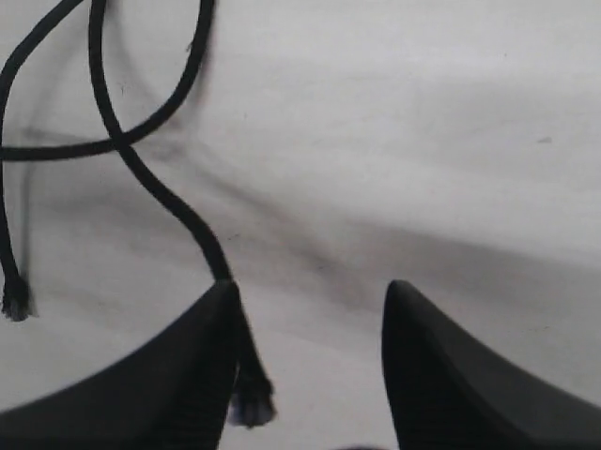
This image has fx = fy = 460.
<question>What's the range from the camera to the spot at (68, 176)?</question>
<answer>Approximately 27 cm.</answer>
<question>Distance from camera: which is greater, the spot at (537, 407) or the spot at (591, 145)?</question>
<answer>The spot at (591, 145).</answer>
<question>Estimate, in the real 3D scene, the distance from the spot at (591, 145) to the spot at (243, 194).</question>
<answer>Approximately 15 cm.</answer>
